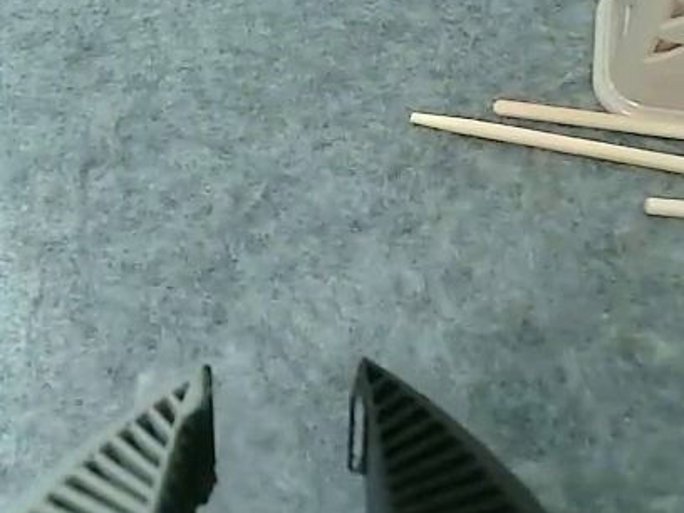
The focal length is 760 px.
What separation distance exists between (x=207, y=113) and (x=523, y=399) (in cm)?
13.4

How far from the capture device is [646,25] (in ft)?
0.726

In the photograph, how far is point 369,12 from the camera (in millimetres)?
265

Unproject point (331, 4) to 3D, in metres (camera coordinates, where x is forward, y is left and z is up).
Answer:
(0.267, 0.004, 0.089)

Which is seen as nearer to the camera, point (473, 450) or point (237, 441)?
point (473, 450)

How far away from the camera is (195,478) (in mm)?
112

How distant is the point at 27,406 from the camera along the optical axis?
0.682ft

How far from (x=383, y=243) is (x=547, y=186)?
0.053 metres

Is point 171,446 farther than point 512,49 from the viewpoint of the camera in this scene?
No

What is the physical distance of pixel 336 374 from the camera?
0.210 m

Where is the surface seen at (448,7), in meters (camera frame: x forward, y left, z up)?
(0.264, -0.036, 0.085)

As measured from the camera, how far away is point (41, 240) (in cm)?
23.0

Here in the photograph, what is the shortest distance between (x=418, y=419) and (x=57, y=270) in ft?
0.494

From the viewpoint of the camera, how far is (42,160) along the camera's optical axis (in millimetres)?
243

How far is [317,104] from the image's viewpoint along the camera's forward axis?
249 millimetres

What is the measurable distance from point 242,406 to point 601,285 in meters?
0.106

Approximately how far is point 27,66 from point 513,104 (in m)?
0.166

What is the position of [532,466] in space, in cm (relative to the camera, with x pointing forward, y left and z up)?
(19.8, -4.9, -5.4)

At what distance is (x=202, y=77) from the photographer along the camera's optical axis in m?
0.255

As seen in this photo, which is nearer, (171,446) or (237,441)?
(171,446)
